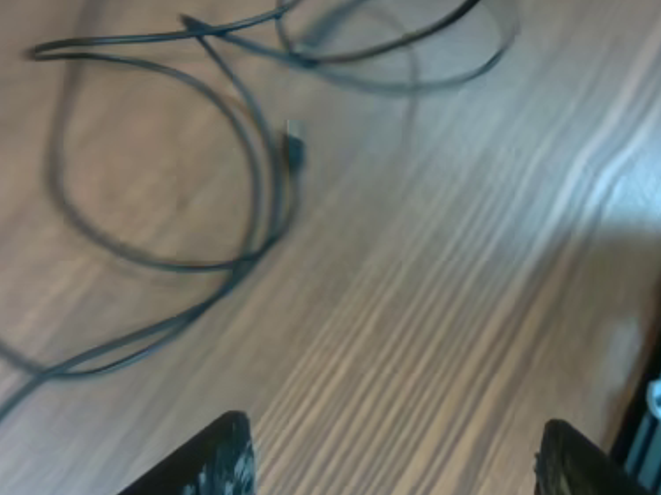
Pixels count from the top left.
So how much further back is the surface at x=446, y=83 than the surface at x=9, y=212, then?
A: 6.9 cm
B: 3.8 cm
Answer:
A
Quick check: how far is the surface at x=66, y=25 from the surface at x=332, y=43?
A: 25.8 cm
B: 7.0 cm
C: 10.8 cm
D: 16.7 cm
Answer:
D
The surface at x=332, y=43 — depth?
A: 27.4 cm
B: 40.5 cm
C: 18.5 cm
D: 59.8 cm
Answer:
B
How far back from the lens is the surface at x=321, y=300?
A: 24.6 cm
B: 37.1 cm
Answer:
B
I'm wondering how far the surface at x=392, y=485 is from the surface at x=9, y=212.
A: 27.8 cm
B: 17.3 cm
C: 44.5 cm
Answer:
A
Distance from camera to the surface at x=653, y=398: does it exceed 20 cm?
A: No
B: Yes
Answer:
B
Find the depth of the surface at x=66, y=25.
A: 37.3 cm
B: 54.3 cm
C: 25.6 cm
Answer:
A
